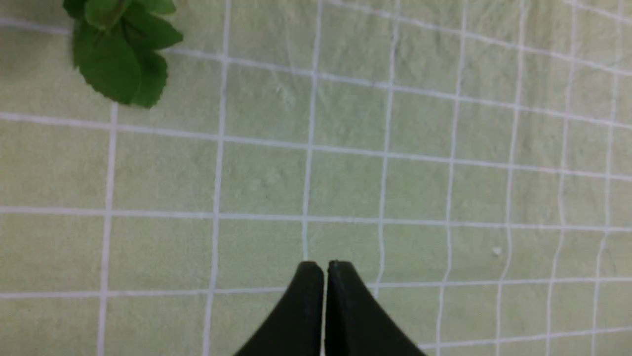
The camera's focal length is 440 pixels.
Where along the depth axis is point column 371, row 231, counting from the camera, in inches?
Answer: 10.2 inches from the camera.
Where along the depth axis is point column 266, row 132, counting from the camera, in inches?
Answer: 9.1 inches from the camera.
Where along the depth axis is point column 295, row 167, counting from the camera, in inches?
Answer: 9.4 inches from the camera.
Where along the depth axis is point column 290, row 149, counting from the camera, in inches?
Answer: 9.3 inches from the camera.
